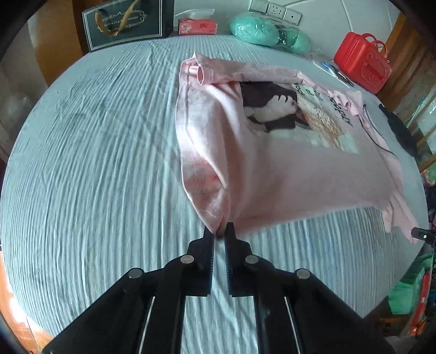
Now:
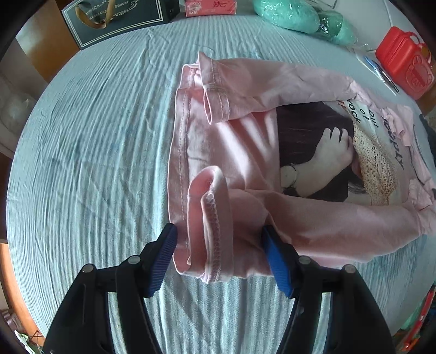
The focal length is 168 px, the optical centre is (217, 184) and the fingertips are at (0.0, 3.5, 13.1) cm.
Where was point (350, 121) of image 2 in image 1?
[294, 92]
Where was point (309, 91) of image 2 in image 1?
[262, 75]
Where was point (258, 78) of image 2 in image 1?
[229, 67]
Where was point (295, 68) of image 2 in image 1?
[255, 65]
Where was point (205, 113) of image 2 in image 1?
[198, 81]
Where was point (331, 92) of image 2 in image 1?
[279, 77]
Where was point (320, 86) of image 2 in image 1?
[272, 74]
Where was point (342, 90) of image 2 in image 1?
[289, 77]
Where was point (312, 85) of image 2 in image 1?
[265, 73]
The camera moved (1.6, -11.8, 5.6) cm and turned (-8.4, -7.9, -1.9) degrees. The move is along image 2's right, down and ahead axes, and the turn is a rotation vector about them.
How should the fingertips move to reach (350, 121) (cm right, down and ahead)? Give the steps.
In image 1: (294, 92)
Lens distortion: too large to triangulate
Estimated depth ≈ 14.7 cm
Right of the camera ≈ 16.4 cm
Down from the camera ≈ -7.7 cm
From the fingertips = (right, down, depth) − fingertips = (16.4, -7.7, 14.7) − (0.0, 3.5, 13.1) = (16.4, -11.2, 1.6) cm
Between the fingers? no
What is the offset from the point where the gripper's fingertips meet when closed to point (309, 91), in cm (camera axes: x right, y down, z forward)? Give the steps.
In image 1: (262, 75)
Lens distortion: too large to triangulate
Estimated depth ≈ 14.7 cm
Right of the camera ≈ 10.4 cm
Down from the camera ≈ -10.5 cm
From the fingertips = (right, down, depth) − fingertips = (10.4, -10.5, 14.7) − (0.0, 3.5, 13.1) = (10.4, -14.0, 1.6) cm
Between the fingers? no
